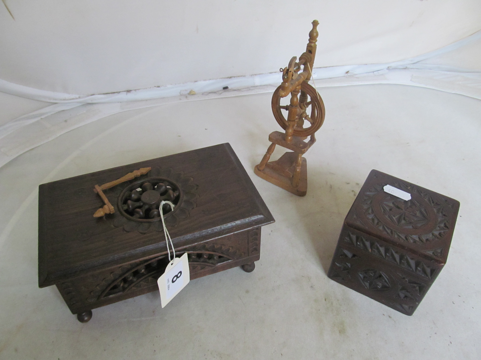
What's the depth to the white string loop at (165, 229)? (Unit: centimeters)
43.7
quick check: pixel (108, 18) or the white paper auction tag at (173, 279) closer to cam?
white paper auction tag at (173, 279)
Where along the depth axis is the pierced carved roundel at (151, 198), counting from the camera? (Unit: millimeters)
467
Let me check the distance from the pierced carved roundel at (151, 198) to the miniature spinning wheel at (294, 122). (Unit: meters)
0.223
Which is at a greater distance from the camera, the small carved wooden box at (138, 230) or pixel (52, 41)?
pixel (52, 41)
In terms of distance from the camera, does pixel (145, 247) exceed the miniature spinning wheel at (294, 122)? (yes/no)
No.
